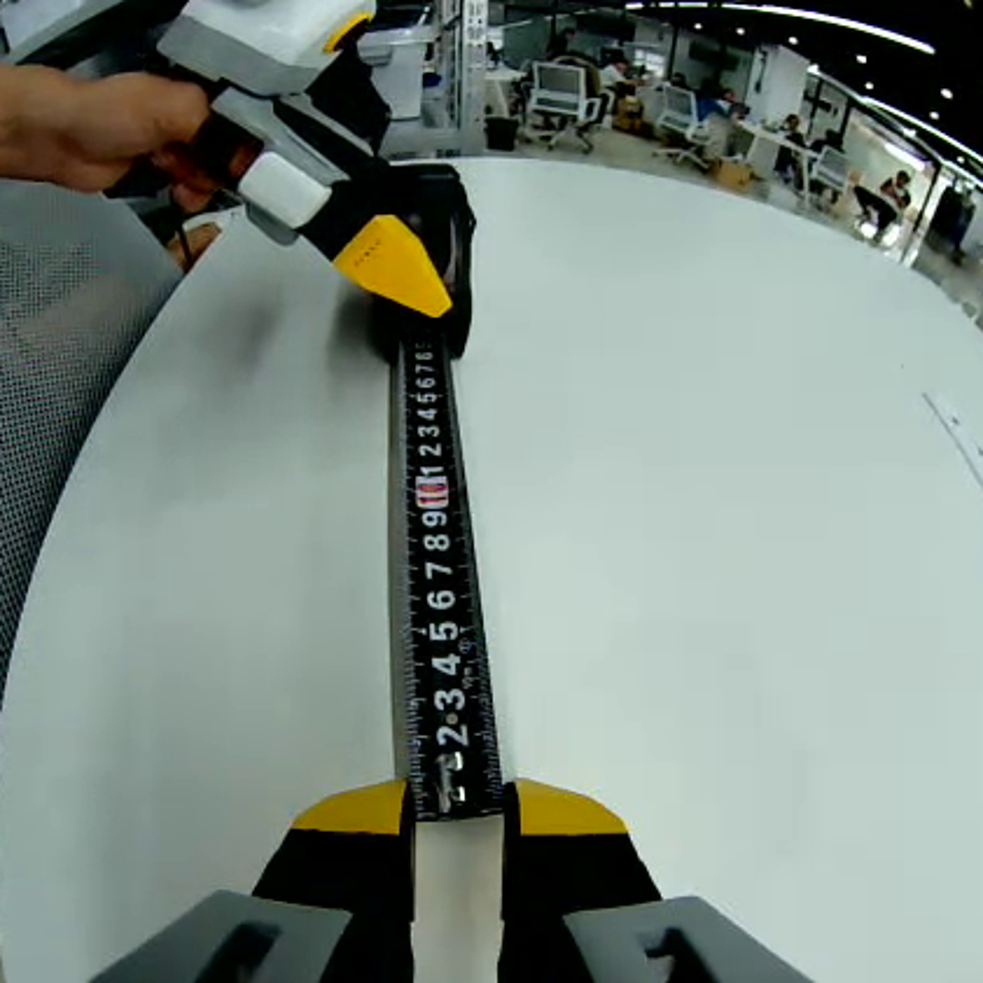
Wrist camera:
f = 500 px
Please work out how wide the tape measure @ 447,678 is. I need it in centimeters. Approx. 2.3 centimeters.
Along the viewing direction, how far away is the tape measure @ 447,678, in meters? Approx. 0.124 meters.
